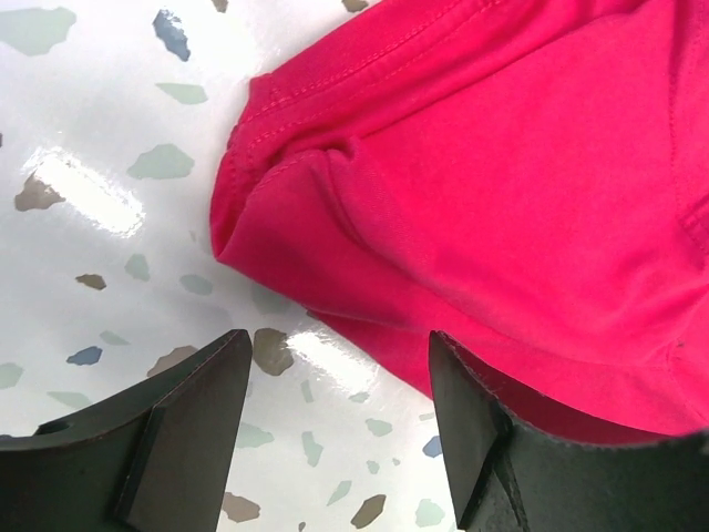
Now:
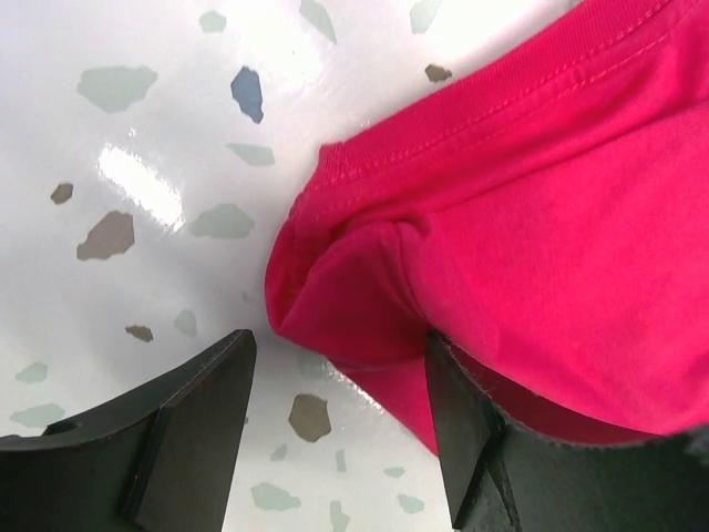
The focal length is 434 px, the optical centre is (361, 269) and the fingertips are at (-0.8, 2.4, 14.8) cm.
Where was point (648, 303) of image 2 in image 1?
[572, 211]
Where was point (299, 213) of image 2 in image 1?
[236, 145]
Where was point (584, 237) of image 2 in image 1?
[507, 152]
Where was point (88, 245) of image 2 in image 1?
[25, 195]
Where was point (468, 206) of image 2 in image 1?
[396, 129]
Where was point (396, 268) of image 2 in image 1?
[328, 194]
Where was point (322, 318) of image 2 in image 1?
[270, 247]
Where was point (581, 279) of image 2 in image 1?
[508, 193]
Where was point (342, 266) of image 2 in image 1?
[279, 194]
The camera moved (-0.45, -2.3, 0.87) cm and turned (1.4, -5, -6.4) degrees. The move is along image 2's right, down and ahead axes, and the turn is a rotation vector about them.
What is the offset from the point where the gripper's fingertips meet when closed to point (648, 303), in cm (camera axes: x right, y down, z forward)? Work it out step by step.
Same point in image 1: (572, 211)
Lens distortion: small
With the camera's turn undone = (572, 211) rotated by (-1.4, 5, 6.4) degrees = (625, 246)
Parallax in y = 246 - 303 = -57 px
Pixels from centre = 246 - 269 = -23 px
Depth = (focal length * move down - pixels from centre * move ahead) / parallax = (434 * (-2.3) - (-23) * 0.87) / (-57) = (-998.2 - (-20.01)) / (-57) = -978.19 / (-57) = 17.2 cm
Right of the camera = (x - centre x) * depth / focal length = (648 - 361) * 17.2 / 434 = 11.4 cm
Down from the camera = (y - centre y) * depth / focal length = (303 - 269) * 17.2 / 434 = 1.3 cm
From the fingertips = (right, down, depth) - fingertips = (11.4, 1.3, 17.2) - (-0.8, 2.4, 14.8) = (12.2, -1.1, 2.4) cm
Between the fingers? no
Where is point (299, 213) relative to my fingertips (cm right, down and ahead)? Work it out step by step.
Same point in image 1: (236, 145)
Lens distortion: small
With the camera's turn undone = (236, 145) rotated by (-1.4, 5, 6.4) degrees = (290, 148)
Parallax in y = 148 - 213 = -65 px
Pixels from centre = 148 - 269 = -121 px
Depth = (focal length * move down - pixels from centre * move ahead) / parallax = (434 * (-2.3) - (-121) * 0.87) / (-65) = (-998.2 - (-105.27)) / (-65) = -892.93 / (-65) = 13.7 cm
Right of the camera = (x - centre x) * depth / focal length = (299 - 361) * 13.7 / 434 = -2.0 cm
Down from the camera = (y - centre y) * depth / focal length = (213 - 269) * 13.7 / 434 = -1.8 cm
From the fingertips = (right, down, depth) - fingertips = (-2.0, -1.8, 13.7) - (-0.8, 2.4, 14.8) = (-1.2, -4.2, -1.1) cm
Between the fingers? no
